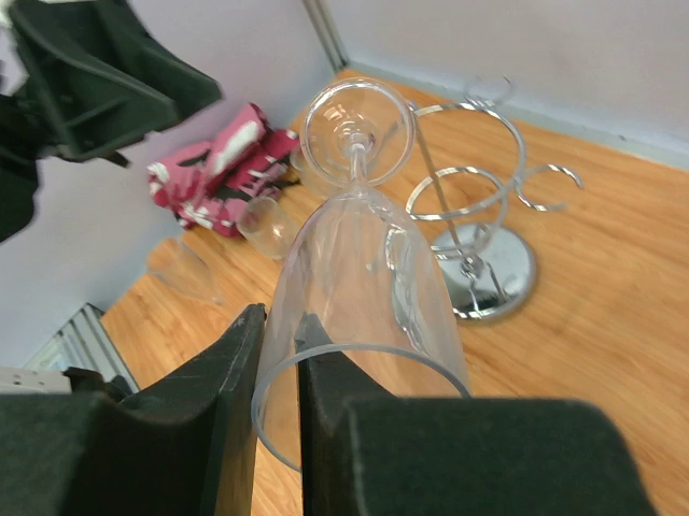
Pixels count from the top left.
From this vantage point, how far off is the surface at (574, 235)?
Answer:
60.6 centimeters
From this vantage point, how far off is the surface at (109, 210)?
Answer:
81.1 centimeters
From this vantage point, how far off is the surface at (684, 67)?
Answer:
54.2 centimeters
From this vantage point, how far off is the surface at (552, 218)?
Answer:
62.9 centimeters
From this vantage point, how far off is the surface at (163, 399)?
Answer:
7.2 centimeters
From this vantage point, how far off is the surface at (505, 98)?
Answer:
76.0 centimeters
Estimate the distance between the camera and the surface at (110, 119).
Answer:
28.1 centimeters
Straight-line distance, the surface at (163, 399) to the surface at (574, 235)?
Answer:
62.2 centimeters
